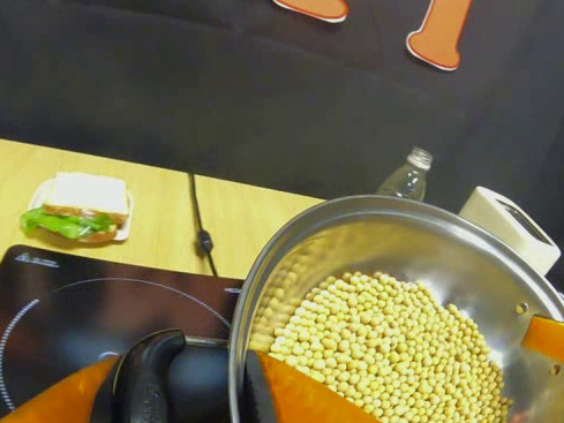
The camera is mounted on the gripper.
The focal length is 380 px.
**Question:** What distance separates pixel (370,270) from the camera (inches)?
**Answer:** 8.9 in

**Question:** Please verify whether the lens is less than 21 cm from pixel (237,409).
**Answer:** yes

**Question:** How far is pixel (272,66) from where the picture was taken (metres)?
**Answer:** 0.625 m

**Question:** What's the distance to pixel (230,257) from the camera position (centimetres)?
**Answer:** 47.4 cm

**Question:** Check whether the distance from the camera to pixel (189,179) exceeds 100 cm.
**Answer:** no

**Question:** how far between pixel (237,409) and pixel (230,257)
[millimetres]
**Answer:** 381 mm

